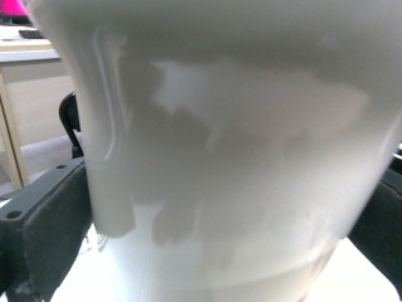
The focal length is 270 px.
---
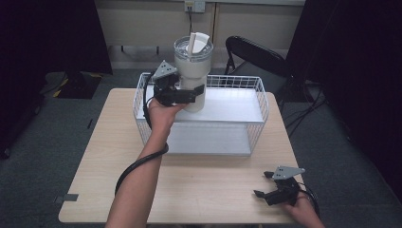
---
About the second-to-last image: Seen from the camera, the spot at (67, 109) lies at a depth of 76 cm.
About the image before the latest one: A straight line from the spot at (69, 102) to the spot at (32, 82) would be 71 cm long.
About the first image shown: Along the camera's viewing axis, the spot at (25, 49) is 119 cm out.
